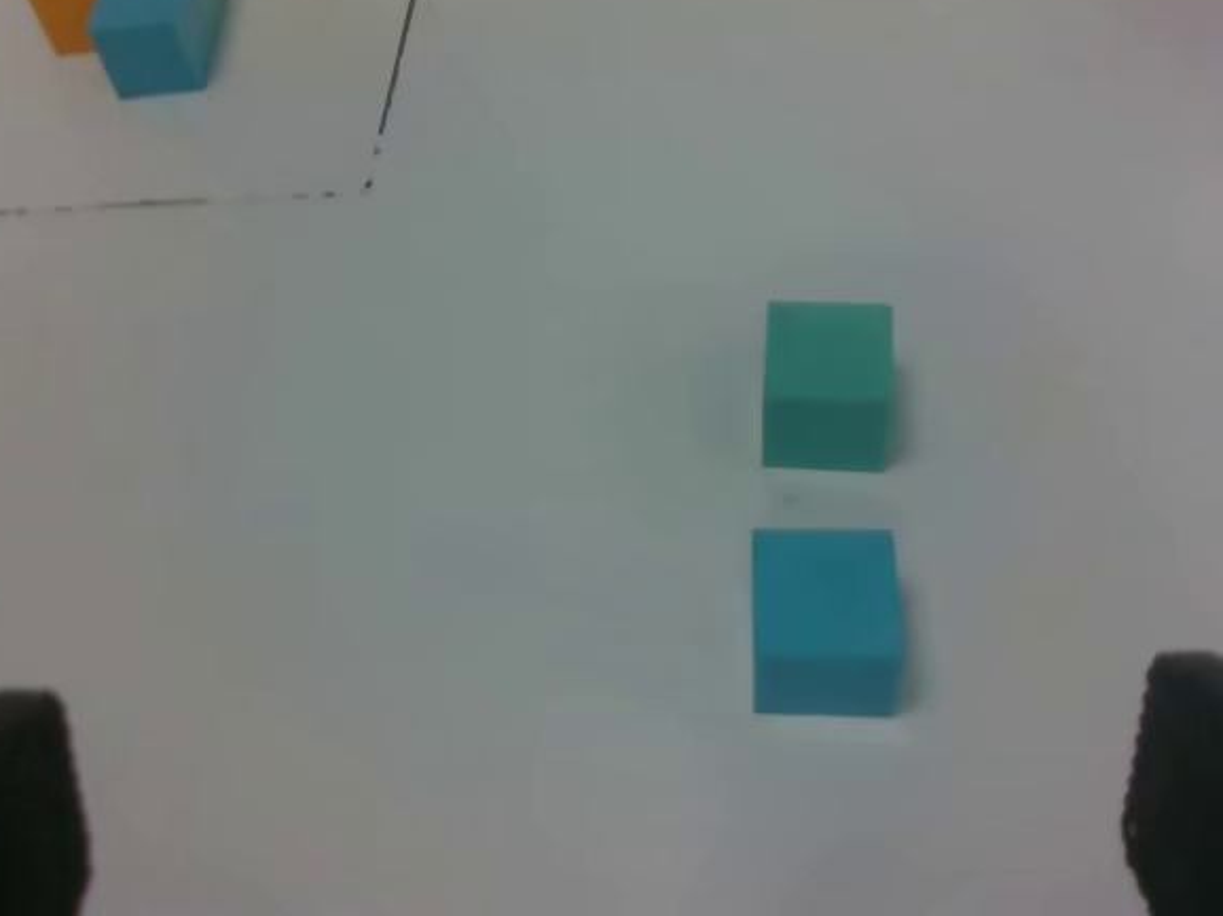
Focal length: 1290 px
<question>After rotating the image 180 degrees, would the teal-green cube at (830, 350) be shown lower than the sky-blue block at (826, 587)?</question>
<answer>Yes.</answer>
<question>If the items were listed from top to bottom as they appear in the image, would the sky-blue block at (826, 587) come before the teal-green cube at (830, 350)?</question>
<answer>No.</answer>
